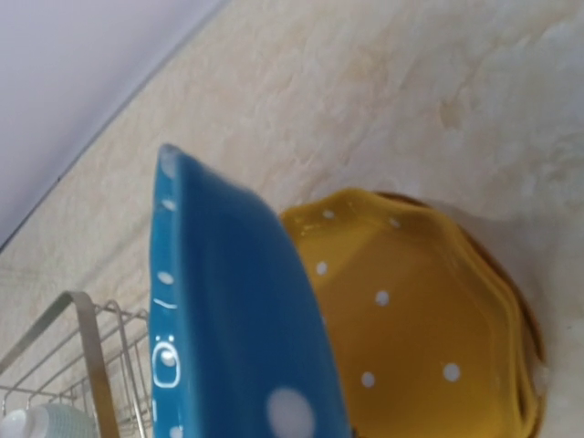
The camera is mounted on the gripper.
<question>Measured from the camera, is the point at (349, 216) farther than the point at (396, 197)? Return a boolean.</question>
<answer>false</answer>
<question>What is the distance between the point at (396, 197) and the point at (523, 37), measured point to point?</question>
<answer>~4.8 in</answer>
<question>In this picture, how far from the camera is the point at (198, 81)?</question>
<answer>~17.4 in</answer>
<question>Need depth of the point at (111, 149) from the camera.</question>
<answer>~21.2 in</answer>
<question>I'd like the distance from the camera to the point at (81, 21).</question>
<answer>~17.6 in</answer>
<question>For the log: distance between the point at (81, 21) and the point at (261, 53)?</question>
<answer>~8.5 in</answer>
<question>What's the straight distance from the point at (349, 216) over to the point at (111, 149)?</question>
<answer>~15.4 in</answer>
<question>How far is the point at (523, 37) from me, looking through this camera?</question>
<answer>~9.6 in</answer>
